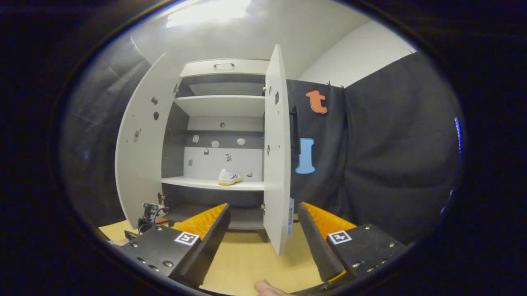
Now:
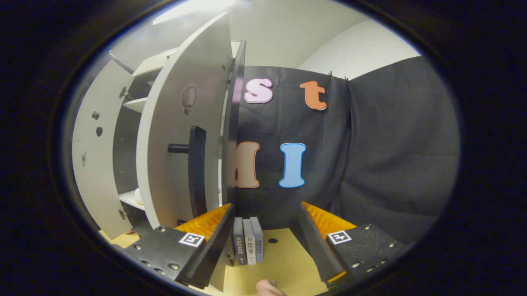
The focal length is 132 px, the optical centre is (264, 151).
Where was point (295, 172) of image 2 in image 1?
[307, 162]
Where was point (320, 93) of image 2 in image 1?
[322, 100]
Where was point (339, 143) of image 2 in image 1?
[339, 138]
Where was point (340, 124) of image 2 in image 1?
[339, 124]
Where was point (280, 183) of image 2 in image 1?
[297, 170]
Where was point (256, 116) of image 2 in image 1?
hidden
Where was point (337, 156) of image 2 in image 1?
[339, 148]
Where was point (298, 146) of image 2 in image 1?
[308, 141]
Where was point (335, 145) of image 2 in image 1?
[336, 139]
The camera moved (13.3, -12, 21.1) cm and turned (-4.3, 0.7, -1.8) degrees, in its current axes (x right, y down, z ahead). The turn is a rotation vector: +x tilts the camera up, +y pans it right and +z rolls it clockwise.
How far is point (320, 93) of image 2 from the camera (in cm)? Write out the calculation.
In image 1: (322, 100)
Lens distortion: too large to triangulate
Depth ≈ 82.7 cm
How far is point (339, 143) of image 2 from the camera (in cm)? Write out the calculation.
In image 1: (339, 138)
Lens distortion: too large to triangulate
Depth ≈ 78.4 cm
